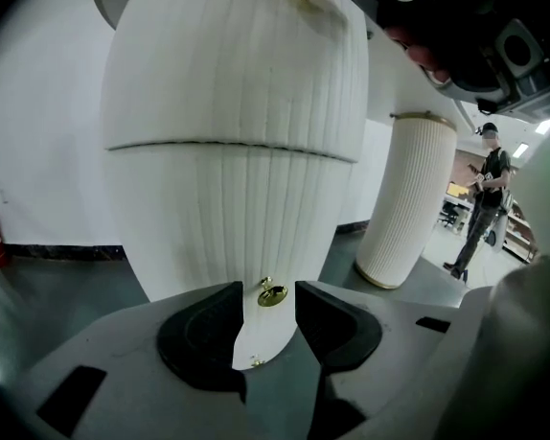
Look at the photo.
Input: closer one? pixel (393, 197) / pixel (372, 157)
Output: pixel (393, 197)
Input: How far is pixel (383, 285) from me, looking through this camera (inches)?
Output: 22.3 inches
Input: How far is pixel (391, 254) from me, looking through this camera (inches)?
Output: 20.7 inches
Input: distance camera pixel (386, 192)
(in inches)
Output: 21.6 inches
Input: Which is closer: pixel (365, 274), pixel (393, 169)?
Output: pixel (393, 169)
